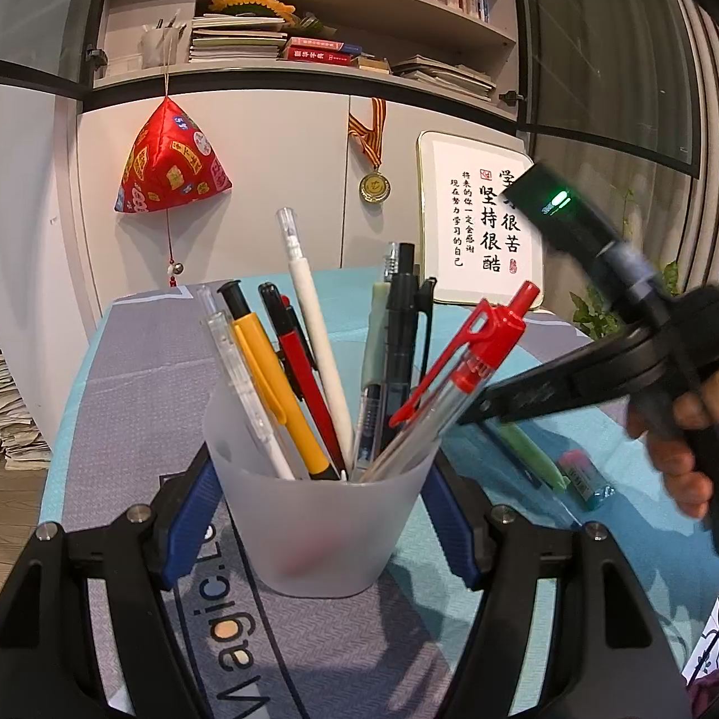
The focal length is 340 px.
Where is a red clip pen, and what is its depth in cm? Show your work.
Position in the image: (287, 334)
Opposite edges: (266, 283), (344, 468)
Span in the image = √((344 - 266)² + (468 - 283)²) = 201 px
Actual span ≈ 6.9 cm
Distance from the camera = focal length × actual span / span in the image = 340 × 6.9 / 201 = 11.7 cm
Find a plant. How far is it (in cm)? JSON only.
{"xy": [594, 319], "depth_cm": 53.0}
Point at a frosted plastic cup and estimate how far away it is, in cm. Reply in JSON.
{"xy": [315, 539], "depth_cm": 9.5}
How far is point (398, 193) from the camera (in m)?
0.665
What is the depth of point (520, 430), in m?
0.204
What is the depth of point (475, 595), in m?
0.123
